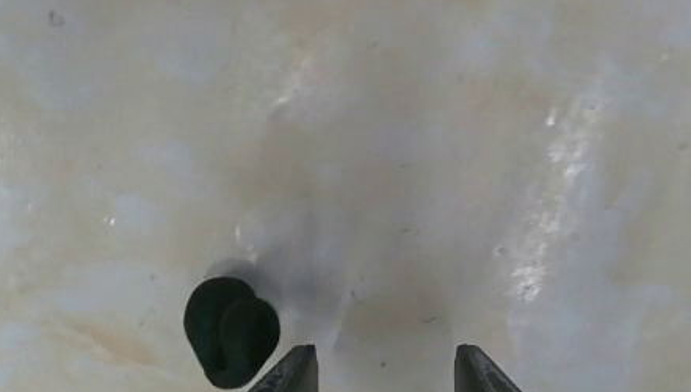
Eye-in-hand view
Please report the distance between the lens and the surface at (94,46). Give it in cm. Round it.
Around 15 centimetres
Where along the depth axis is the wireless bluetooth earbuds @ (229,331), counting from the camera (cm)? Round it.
Around 15 centimetres
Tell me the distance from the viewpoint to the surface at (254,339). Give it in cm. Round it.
Around 15 centimetres
